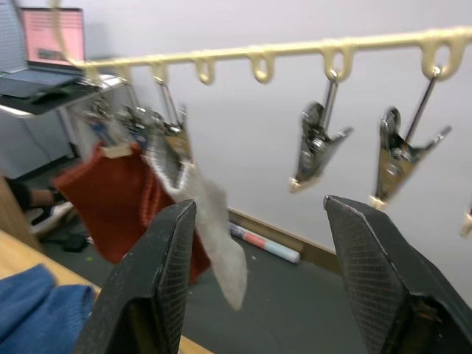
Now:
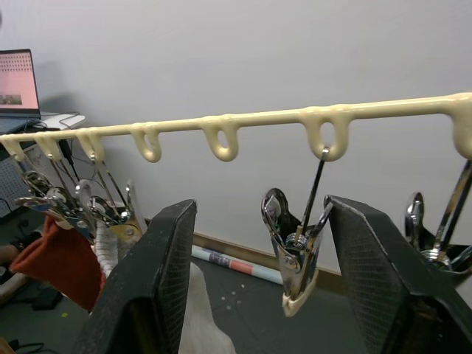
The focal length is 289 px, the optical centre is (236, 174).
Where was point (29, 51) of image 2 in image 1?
[81, 10]
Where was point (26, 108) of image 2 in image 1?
[72, 65]
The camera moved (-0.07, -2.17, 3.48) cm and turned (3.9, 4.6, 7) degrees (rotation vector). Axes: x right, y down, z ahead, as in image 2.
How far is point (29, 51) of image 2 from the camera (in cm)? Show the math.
In image 1: (81, 10)
Lens distortion: small
With the camera's turn undone = (81, 10) rotated by (-3.9, -4.6, -7) degrees = (37, 49)
Disparity in x = 37 − 29 = 8 px, too small to triangulate
Estimated depth ≈ 93.0 cm
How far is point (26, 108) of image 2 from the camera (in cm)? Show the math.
In image 1: (72, 65)
Lens distortion: small
With the camera's turn undone = (72, 65) rotated by (-3.9, -4.6, -7) degrees = (32, 105)
Disparity in x = 32 − 26 = 6 px, too small to triangulate
Estimated depth ≈ 100.1 cm
